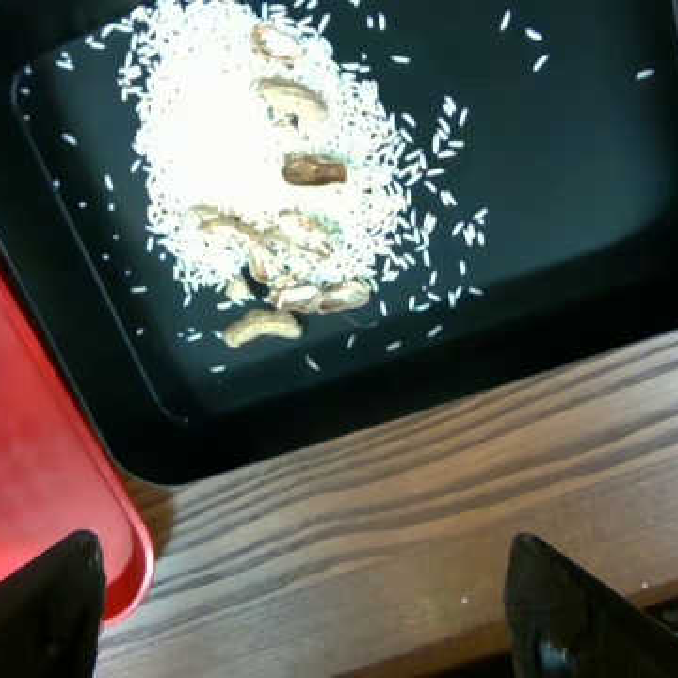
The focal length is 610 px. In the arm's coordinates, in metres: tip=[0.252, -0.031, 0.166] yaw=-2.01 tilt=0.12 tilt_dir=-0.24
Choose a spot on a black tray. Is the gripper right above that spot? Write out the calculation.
Black tray: pixel (633, 176)
Where the gripper would land: (315, 298)
Gap right in the image ≈ 0.123 m
Gap up in the image ≈ 0.050 m
Image right, in the arm's axes = (cos(yaw), sin(yaw)) = (cos(-2.01), sin(-2.01)) = (-0.425, -0.905)
Image up, in the arm's axes = (-sin(yaw), cos(yaw)) = (0.905, -0.425)
Move = gap right · image right + gap up · image up = 0.123 · (-0.425, -0.905) + 0.050 · (0.905, -0.425) = (-0.007, -0.133) m
Goal = tip + move = (0.252, -0.031) + (-0.007, -0.133) = (0.245, -0.164) m
Distance to move = √((-0.007)² + (-0.133)²) = 0.133 m
Lined up (within 0.02 m)? 0.133 ≥ 0.02, so no
